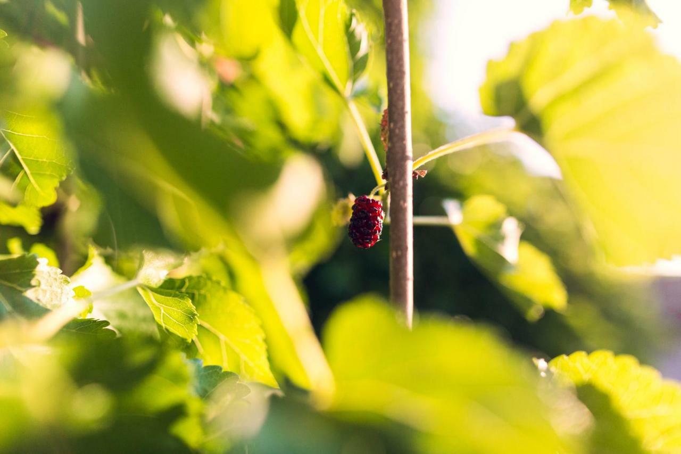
How far is the ripe mulberry fruit at (366, 222) from the green stem at (466, 143)? Report lengths in inches. Roughly is fine. Say it as you would aloud.
Two inches.

From this vantage point, how far off is the ripe mulberry fruit at (366, 222)? Report lengths in inches. Roughly is fine. Say it as you would aloud.
Ten inches.

Does the ripe mulberry fruit at (366, 222) fit in 1 inch of space side to side?
Yes.

depth from camera for the green stem at (466, 143)
Report lengths in inches. Roughly is fine. Say it as you would aloud.
Nine inches.

